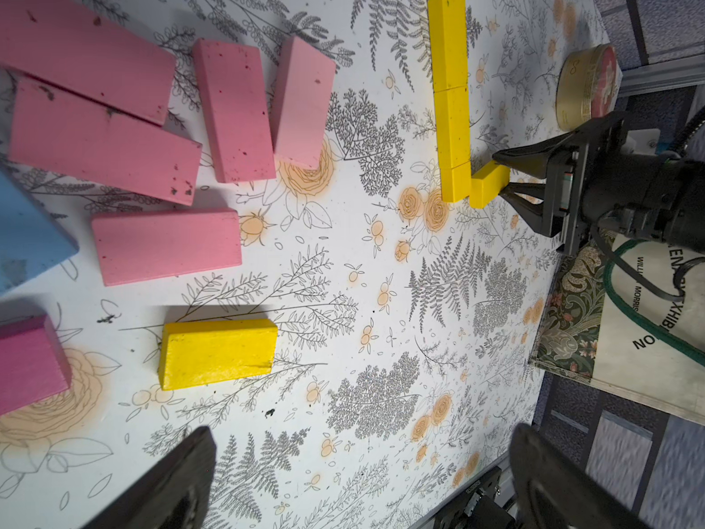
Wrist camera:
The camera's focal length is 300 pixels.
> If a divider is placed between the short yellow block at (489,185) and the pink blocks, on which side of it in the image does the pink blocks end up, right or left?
Left
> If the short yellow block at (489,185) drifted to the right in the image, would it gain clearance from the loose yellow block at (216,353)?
Yes
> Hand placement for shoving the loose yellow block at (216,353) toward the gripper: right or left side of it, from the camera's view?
Left
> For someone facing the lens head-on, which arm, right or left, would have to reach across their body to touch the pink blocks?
Left
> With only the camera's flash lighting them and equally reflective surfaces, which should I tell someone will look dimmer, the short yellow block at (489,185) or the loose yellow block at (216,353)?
The short yellow block
